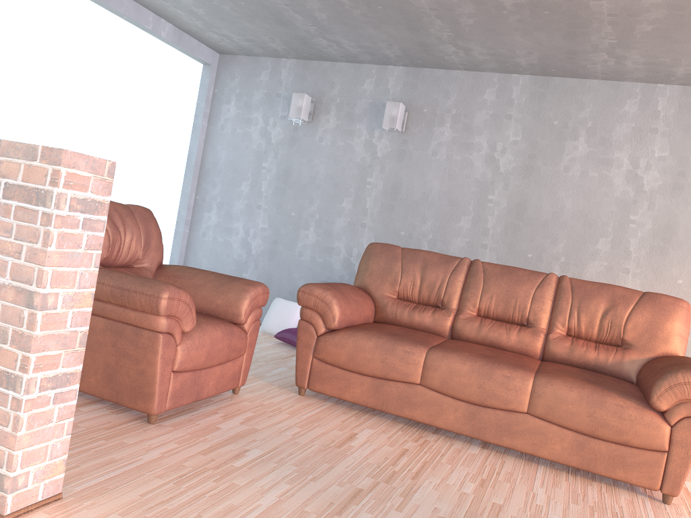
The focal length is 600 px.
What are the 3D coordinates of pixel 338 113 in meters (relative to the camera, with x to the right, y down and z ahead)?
(-0.06, -1.29, 5.31)

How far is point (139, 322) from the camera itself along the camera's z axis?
254 cm

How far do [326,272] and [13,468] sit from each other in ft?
12.3

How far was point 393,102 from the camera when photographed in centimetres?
495

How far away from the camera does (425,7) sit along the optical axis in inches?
149

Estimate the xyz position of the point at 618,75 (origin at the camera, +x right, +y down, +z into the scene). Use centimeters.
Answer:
(200, -134, 438)

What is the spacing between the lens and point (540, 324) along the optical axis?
3.63 m

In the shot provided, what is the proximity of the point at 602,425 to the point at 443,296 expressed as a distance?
131 cm

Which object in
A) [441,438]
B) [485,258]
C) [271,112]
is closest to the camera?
[441,438]

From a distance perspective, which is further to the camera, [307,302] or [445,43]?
[445,43]

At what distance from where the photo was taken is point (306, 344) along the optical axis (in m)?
3.45

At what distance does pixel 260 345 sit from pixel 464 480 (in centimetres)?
237

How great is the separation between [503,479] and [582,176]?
2694 mm

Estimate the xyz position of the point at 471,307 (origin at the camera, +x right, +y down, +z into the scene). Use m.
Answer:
(0.80, 0.31, 3.79)

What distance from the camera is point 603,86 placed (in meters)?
4.53

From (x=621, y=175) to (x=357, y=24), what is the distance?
2.25 m

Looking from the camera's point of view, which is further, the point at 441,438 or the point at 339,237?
the point at 339,237

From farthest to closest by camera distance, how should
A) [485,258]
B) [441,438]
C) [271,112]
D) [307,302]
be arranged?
[271,112] → [485,258] → [307,302] → [441,438]

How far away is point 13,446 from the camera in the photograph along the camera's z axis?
1.67 meters

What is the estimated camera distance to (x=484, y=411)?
3077 millimetres

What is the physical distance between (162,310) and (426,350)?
4.72 ft

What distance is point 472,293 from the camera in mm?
3808

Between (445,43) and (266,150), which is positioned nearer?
(445,43)
